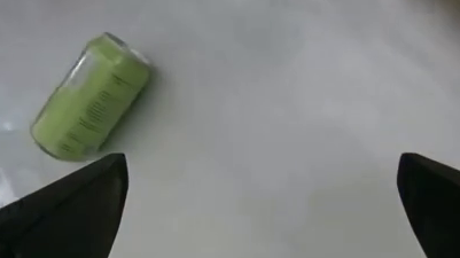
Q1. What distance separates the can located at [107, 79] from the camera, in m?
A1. Depth: 0.334 meters.

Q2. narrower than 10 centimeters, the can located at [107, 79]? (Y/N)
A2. Y.

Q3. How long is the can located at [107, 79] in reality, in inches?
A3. About 4.8 inches.

